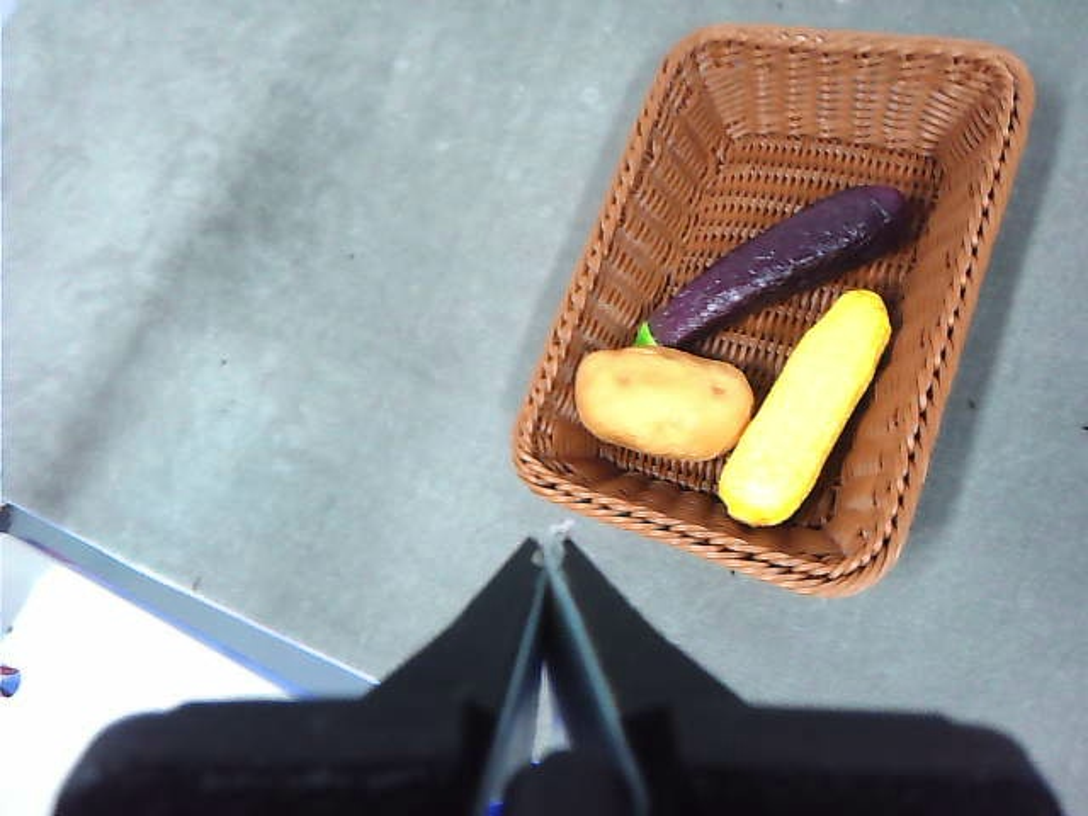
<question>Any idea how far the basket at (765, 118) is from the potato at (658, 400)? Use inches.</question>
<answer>8.2 in</answer>
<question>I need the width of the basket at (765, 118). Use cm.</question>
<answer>19.2 cm</answer>
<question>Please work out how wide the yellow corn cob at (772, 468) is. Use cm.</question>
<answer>3.8 cm</answer>
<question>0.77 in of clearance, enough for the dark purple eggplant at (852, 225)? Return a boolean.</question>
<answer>False</answer>
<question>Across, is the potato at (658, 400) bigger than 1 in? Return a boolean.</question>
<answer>True</answer>
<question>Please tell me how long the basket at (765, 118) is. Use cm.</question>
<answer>28.9 cm</answer>
